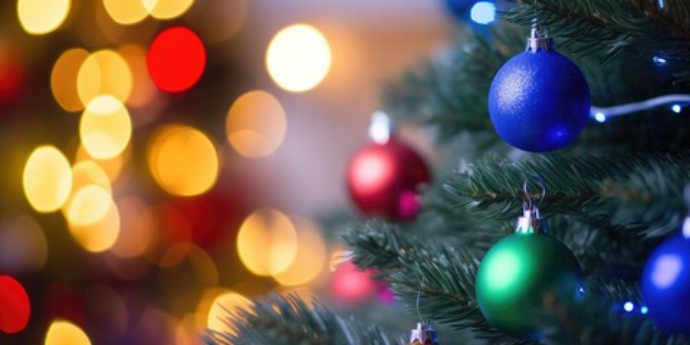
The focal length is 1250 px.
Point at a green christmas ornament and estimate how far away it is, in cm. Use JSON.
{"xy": [526, 278], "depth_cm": 66.1}
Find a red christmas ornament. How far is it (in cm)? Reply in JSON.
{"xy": [387, 180], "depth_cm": 97.0}
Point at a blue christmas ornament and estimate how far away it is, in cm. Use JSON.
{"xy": [539, 98], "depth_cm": 68.0}
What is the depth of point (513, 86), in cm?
68.6
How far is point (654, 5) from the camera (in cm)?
65.5
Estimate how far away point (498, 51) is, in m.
0.849
